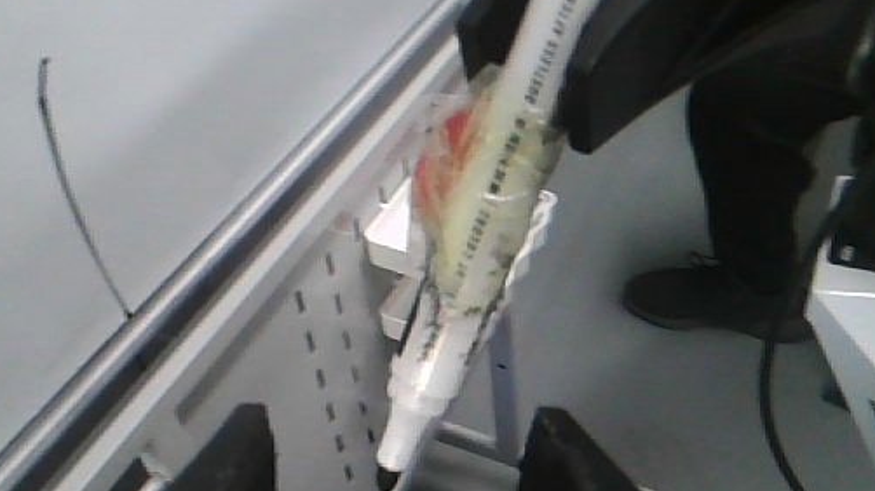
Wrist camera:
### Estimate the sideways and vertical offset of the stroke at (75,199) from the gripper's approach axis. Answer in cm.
left by 13.9, down by 5.3

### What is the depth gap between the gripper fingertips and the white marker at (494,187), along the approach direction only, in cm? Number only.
5.0

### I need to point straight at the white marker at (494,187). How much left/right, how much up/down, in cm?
right by 1.8, up by 2.3

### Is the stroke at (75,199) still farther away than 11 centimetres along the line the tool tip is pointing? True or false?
true

